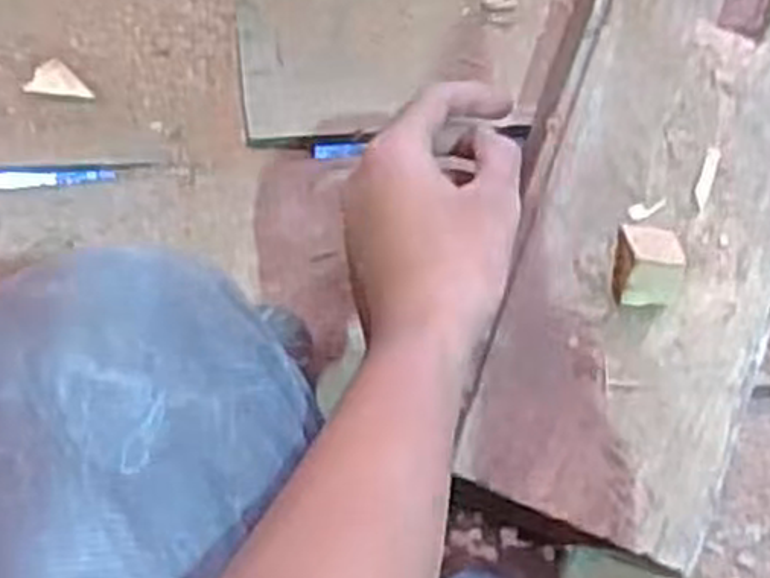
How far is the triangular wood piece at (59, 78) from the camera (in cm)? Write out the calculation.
Edges: (23, 84), (95, 97)
Physical size ≈ 3.9 cm
Apparent size = √((95 − 23)² + (97 − 84)²) = 73 px
Focal length ≈ 1110 px
Depth = focal length × physical size / apparent size = 1110 × 3.9 / 73 = 59.3 cm
